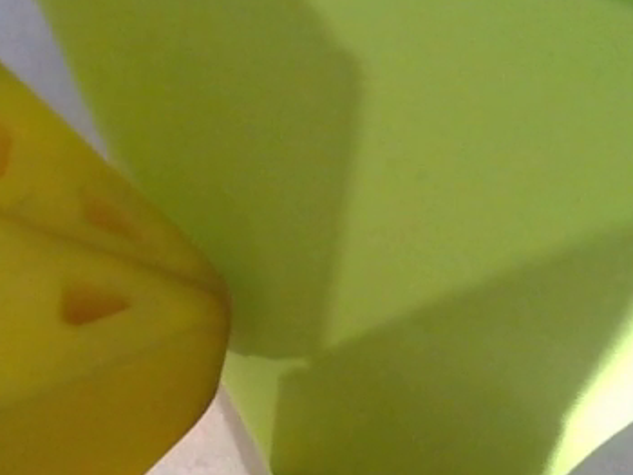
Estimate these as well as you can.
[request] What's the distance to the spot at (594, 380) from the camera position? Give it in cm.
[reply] It's about 6.1 centimeters away.
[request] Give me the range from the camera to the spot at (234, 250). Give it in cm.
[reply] 7.9 centimeters.
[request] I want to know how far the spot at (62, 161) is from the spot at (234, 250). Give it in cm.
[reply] That's roughly 2.2 centimeters.
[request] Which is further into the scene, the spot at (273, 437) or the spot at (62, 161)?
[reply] Probably the spot at (273, 437).
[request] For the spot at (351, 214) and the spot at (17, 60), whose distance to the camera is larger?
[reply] The spot at (17, 60), I'd say.
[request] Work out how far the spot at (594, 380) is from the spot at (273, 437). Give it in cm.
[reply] About 4.0 centimeters apart.
